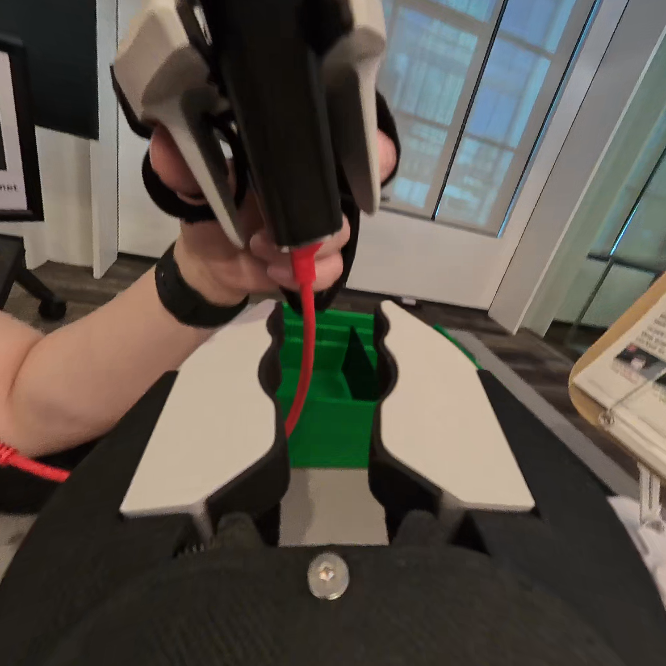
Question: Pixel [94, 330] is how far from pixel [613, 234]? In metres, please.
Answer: 4.689 meters

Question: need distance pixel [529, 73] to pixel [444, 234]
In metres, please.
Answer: 1.345 meters

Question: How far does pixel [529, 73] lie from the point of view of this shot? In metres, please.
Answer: 2.756 meters

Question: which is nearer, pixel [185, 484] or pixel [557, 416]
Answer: Pixel [185, 484]

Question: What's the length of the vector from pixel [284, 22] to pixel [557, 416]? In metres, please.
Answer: 0.704 meters

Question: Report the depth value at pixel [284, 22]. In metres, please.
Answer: 0.073 meters

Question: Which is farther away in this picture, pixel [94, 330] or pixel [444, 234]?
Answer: Pixel [444, 234]

